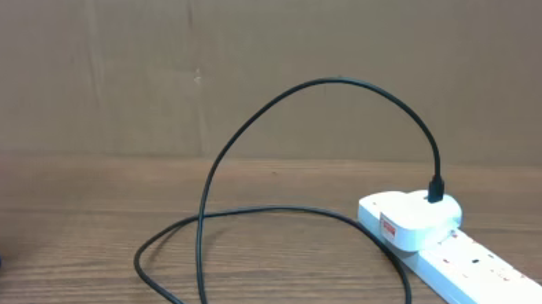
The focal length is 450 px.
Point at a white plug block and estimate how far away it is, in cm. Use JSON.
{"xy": [489, 290], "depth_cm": 33.8}
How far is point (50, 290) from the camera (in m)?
0.388
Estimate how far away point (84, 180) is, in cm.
58.6
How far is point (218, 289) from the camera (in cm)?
38.6
